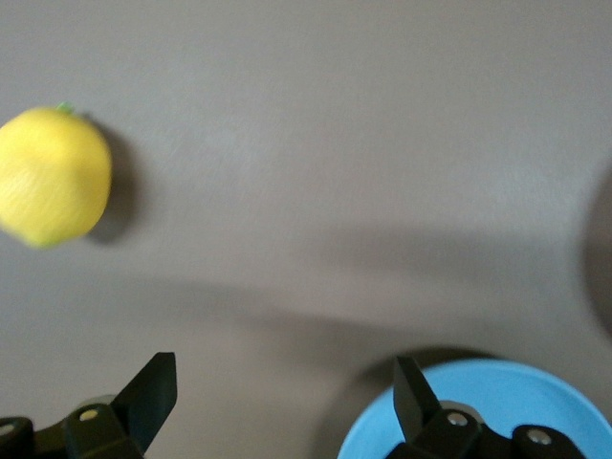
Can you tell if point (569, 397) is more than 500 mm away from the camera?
no

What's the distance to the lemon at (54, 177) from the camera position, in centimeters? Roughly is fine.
around 20 cm

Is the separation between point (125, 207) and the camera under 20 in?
yes

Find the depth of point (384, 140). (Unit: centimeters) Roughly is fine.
around 25 cm

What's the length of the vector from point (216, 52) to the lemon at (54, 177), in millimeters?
around 129 mm

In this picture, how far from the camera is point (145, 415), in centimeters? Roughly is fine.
around 12 cm

